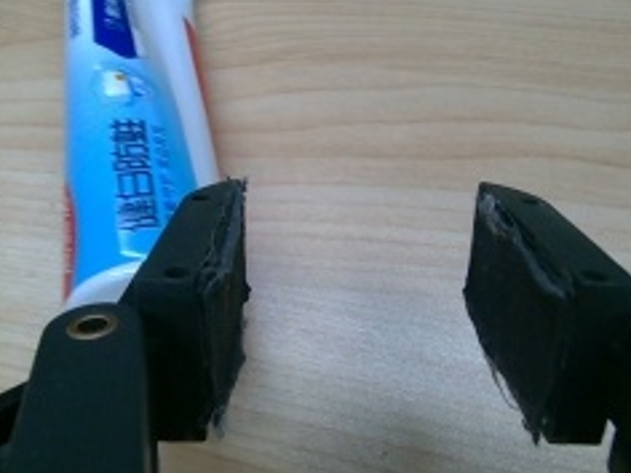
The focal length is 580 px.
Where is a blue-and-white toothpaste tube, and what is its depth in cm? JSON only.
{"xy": [137, 140], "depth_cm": 13.0}
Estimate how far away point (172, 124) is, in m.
0.141
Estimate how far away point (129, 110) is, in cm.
13.6
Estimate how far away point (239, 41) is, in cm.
20.7
